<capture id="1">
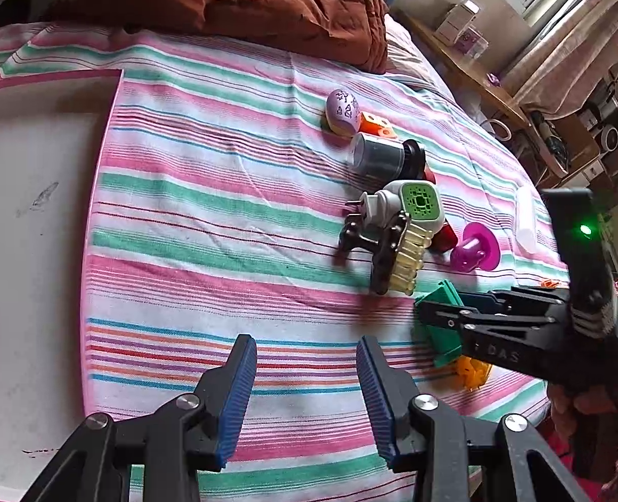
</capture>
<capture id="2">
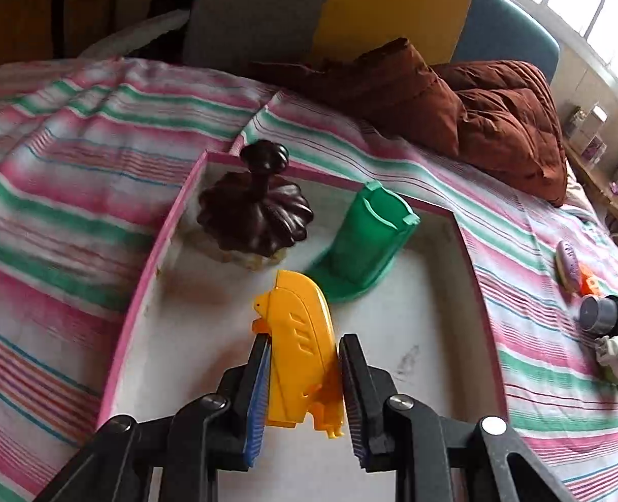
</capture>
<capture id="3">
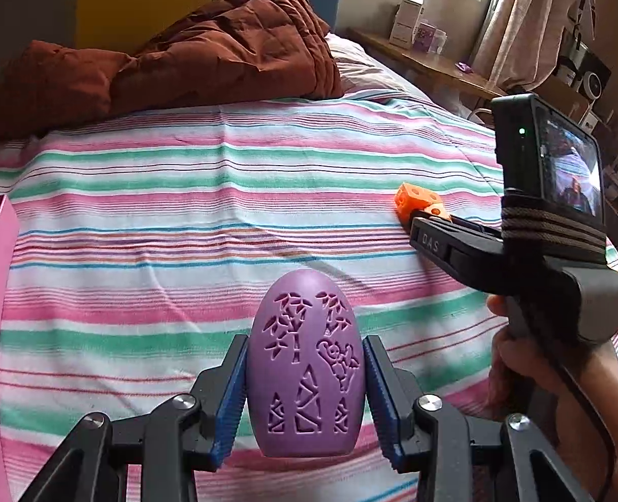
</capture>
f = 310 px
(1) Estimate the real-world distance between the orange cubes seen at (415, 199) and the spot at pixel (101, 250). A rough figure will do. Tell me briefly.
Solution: approx 241 mm
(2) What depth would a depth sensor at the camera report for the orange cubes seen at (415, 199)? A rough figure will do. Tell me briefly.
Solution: Depth: 251 mm.
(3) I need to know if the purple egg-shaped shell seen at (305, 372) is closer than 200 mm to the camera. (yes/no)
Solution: Yes
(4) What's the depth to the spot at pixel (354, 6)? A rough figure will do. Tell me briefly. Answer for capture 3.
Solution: The camera is 965 mm from the spot at pixel (354, 6).
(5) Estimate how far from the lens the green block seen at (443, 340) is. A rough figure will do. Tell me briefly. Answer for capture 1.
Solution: 233 mm from the camera.
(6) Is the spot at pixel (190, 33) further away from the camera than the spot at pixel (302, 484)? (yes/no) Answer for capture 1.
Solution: Yes
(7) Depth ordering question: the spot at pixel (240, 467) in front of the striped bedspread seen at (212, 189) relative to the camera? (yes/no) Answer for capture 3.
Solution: Yes
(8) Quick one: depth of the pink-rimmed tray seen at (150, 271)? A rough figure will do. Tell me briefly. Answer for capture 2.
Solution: 136 mm.
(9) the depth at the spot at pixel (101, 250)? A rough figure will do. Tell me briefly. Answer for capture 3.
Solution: About 171 mm from the camera.
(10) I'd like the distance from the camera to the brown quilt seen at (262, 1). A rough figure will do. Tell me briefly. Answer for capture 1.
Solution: 309 mm from the camera.
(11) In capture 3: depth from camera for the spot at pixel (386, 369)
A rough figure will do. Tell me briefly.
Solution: It's about 96 mm away.
